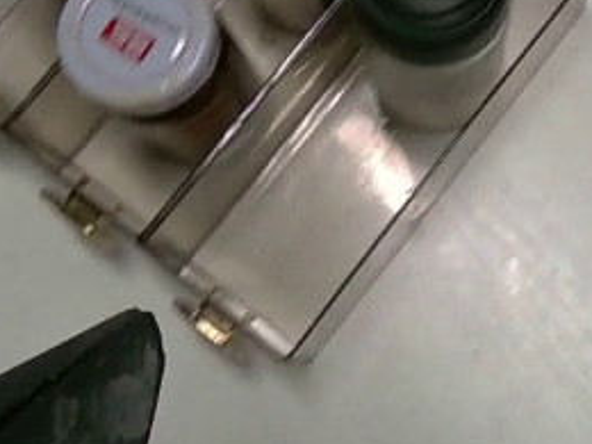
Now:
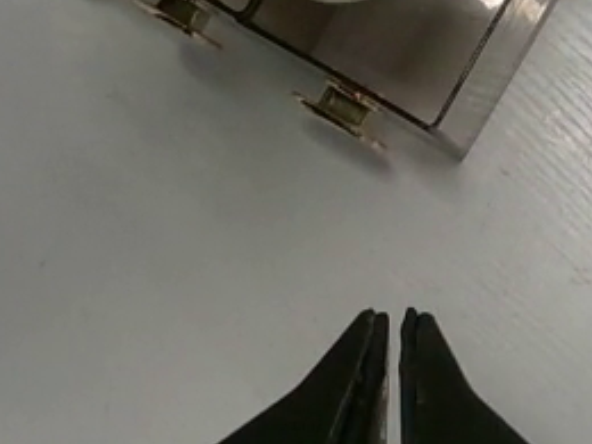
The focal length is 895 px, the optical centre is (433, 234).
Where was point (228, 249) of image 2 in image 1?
hidden
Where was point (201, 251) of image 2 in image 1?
hidden
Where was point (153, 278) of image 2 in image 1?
hidden
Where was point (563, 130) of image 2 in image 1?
[400, 350]
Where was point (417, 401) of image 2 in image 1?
on the gripper
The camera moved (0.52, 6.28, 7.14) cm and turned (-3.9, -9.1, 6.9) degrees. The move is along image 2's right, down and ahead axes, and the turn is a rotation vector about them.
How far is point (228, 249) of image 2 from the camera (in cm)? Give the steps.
Match in image 1: hidden, so can't triangulate
Depth by eye ≈ 36.8 cm
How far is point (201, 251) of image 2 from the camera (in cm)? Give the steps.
Match in image 1: hidden, so can't triangulate
Depth by eye ≈ 37.0 cm
